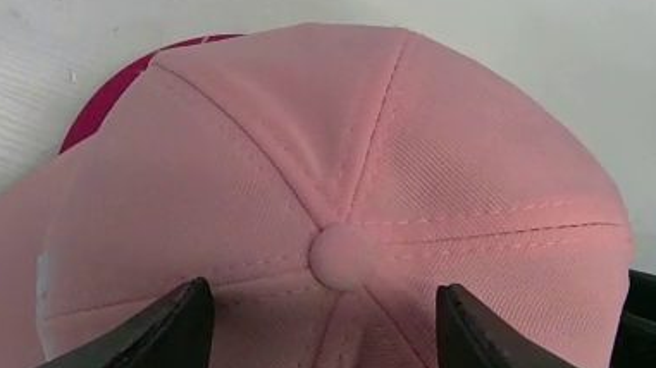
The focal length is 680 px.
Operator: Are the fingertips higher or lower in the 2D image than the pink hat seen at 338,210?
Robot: Lower.
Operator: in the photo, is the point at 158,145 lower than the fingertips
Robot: No.
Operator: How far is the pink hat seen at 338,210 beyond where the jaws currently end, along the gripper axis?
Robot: Approximately 0.7in.
